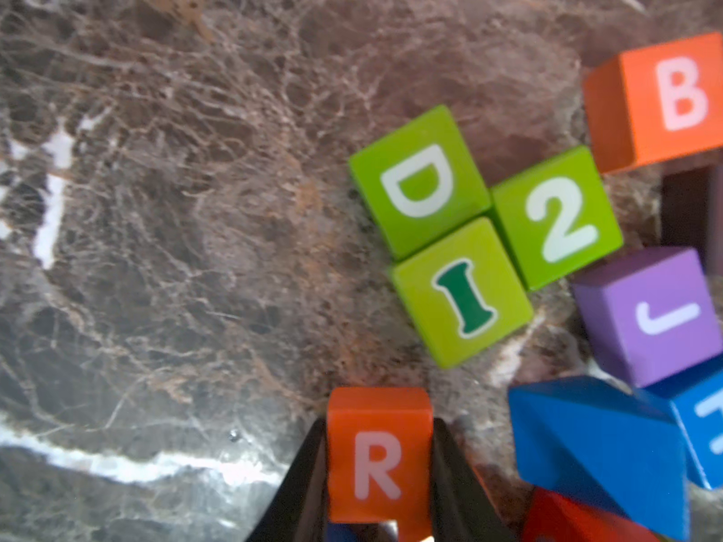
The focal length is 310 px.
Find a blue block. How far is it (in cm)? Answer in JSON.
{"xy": [598, 445], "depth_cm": 8.4}
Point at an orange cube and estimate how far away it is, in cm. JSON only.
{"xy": [378, 420], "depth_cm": 8.3}
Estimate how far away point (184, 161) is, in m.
0.09
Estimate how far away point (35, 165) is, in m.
0.09
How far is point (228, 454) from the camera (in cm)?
9.7
